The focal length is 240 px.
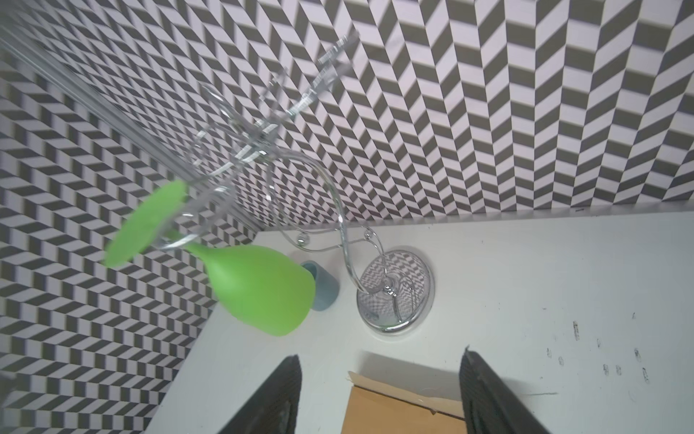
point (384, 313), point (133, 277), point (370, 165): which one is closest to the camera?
point (384, 313)

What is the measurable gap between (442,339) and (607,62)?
0.34 m

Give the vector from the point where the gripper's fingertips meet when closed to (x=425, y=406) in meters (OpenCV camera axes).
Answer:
(0.084, 0.173, 0.224)

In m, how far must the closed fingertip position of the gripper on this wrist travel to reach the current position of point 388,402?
0.30

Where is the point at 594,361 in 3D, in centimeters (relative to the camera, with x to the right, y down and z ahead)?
(26.9, 14.6, 27.5)

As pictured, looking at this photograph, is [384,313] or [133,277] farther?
[133,277]

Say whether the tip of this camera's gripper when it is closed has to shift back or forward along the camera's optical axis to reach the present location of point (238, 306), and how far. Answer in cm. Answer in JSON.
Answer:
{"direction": "forward", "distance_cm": 15.8}

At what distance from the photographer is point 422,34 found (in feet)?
0.85

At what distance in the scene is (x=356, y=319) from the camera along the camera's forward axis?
43.1 centimetres

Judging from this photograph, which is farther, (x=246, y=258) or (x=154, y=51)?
(x=154, y=51)

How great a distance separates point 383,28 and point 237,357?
60.5 centimetres

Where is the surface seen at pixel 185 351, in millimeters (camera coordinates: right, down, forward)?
(-459, 319, 646)

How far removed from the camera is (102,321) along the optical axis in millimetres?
530

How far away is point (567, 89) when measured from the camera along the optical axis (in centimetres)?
25.5

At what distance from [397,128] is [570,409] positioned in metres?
0.38

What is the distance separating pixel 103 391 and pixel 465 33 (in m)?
0.88

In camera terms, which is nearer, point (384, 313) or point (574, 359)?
point (574, 359)

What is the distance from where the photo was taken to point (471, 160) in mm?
362

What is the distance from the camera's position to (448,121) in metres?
0.33

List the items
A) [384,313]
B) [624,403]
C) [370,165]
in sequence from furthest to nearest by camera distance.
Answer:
1. [370,165]
2. [384,313]
3. [624,403]

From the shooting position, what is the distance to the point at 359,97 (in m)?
0.35

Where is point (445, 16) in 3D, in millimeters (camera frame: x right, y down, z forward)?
(87, -192, 242)

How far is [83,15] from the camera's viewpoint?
0.39 meters

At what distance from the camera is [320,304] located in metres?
0.47

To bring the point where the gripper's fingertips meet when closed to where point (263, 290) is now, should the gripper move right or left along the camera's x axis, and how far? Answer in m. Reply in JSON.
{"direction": "left", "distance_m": 0.106}

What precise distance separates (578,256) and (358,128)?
36.3 centimetres

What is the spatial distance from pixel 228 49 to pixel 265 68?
2.20 inches
